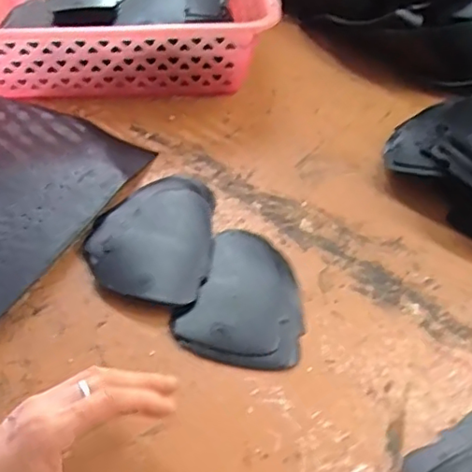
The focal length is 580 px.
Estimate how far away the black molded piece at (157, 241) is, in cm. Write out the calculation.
Opposite edges: (172, 175), (172, 308)
Actual span ~ 13.2 cm
Span in the image = 308 - 175 = 133 px
Depth = focal length * actual span / span in the image = 580 * 13.2 / 133 = 57.6 cm
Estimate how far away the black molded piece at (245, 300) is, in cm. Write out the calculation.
Opposite edges: (238, 230), (239, 368)
Actual span ~ 12.5 cm
Span in the image = sqrt((239 - 238)**2 + (368 - 230)**2) = 138 px
Depth = focal length * actual span / span in the image = 580 * 12.5 / 138 = 52.5 cm
